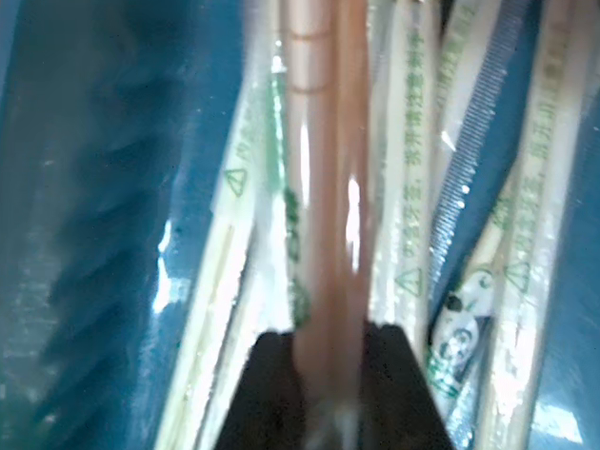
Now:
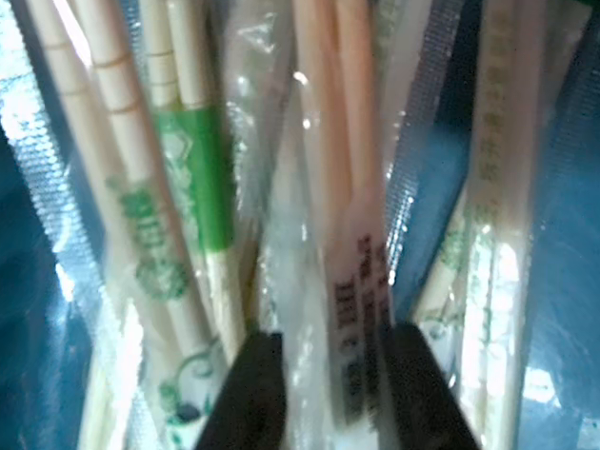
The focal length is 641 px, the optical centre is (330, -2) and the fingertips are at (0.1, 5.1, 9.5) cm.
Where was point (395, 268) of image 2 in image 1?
[452, 228]
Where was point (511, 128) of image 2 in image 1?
[559, 115]
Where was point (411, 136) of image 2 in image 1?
[475, 115]
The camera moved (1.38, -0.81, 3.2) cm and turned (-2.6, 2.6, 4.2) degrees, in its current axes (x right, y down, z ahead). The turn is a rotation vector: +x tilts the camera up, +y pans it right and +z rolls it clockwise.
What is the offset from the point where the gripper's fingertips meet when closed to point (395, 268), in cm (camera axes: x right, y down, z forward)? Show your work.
Match in image 1: (452, 228)
Lens distortion: small
With the camera's turn undone = (452, 228) rotated by (2.6, -2.6, -4.2) degrees = (436, 186)
Parallax in y = 186 − 268 = -82 px
Pixels from centre = 186 − (-2) = 188 px
Depth = (focal length × move down − pixels from centre × move ahead) / parallax = (641 × (-0.81) − 188 × 3.2) / (-82) = (-519.21 − 601.6) / (-82) = -1120.81 / (-82) = 13.7 cm
Right of the camera ≈ 1.4 cm
Down from the camera ≈ 5.4 cm
Offset = (right, down, depth) − fingertips = (1.4, 5.4, 13.7) − (0.1, 5.1, 9.5) = (1.3, 0.3, 4.2) cm
Between the fingers? no
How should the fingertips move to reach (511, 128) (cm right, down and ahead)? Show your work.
Match in image 1: (559, 115)
Lens distortion: small
With the camera's turn undone = (559, 115) rotated by (2.6, -2.6, -4.2) degrees = (532, 68)
Parallax in y = 68 − 128 = -60 px
Pixels from centre = 68 − (-2) = 70 px
Depth = (focal length × move down − pixels from centre × move ahead) / parallax = (641 × (-0.81) − 70 × 3.2) / (-60) = (-519.21 − 224) / (-60) = -743.21 / (-60) = 12.4 cm
Right of the camera = (x − centre x) × depth / focal length = (511 − 330) × 12.4 / 641 = 3.5 cm
Down from the camera = (y − centre y) × depth / focal length = (128 − (-2)) × 12.4 / 641 = 2.5 cm
Offset = (right, down, depth) − fingertips = (3.5, 2.5, 12.4) − (0.1, 5.1, 9.5) = (3.4, -2.6, 2.9) cm
Between the fingers? no
